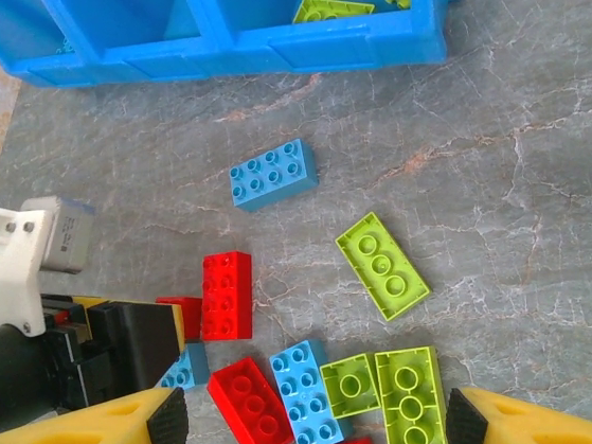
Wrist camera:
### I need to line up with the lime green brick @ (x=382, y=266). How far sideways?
Right by 1.7in.

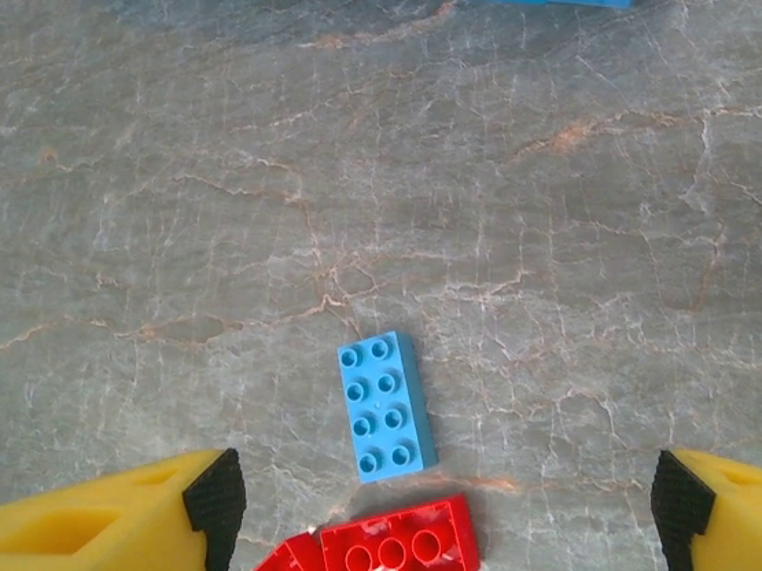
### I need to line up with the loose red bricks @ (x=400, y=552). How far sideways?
Left by 0.8in.

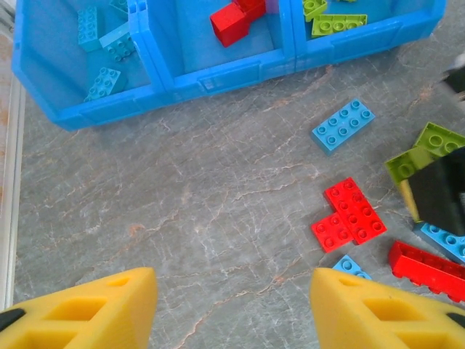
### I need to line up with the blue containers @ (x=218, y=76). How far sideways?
Left by 0.7in.

